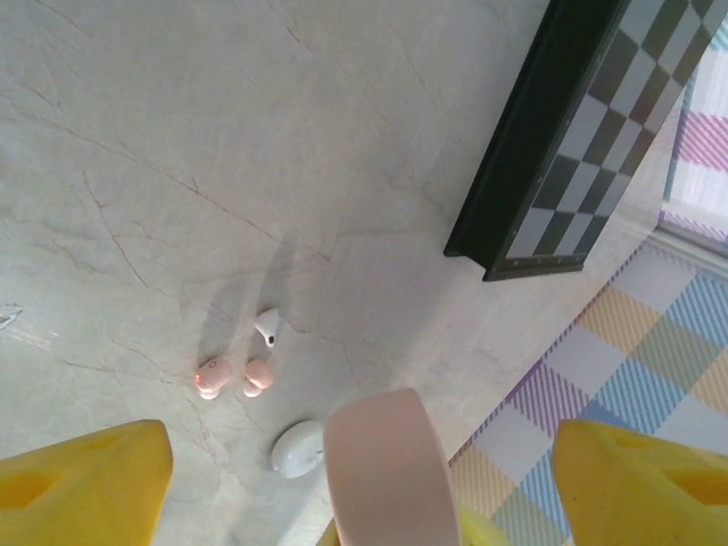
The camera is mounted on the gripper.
Of the two, the spot at pixel 711,348 and the spot at pixel 402,226, the one nearest the camera is the spot at pixel 402,226.
The vector from the spot at pixel 602,502 to the spot at pixel 168,453 has a length of 8.2 centimetres.
Relative to the camera, the spot at pixel 52,261 sits at a depth of 17.8 centimetres.
Measured point to point, the spot at pixel 711,348 and the spot at pixel 394,52 are 69.4 centimetres apart.
Of the spot at pixel 381,349 and the spot at pixel 602,502, the camera is farther from the spot at pixel 381,349.
The range from the camera to the spot at pixel 394,52 is 22.8 centimetres.
The distance from the spot at pixel 52,261 to the spot at pixel 381,349 is 24.7 centimetres.
